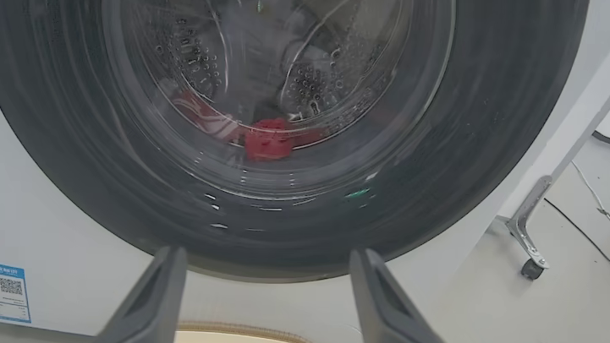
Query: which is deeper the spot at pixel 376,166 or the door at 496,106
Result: spot at pixel 376,166
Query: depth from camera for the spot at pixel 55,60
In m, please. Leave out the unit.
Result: 0.306
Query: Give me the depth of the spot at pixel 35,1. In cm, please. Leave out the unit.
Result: 28.6
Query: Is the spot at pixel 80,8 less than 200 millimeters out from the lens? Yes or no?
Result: no
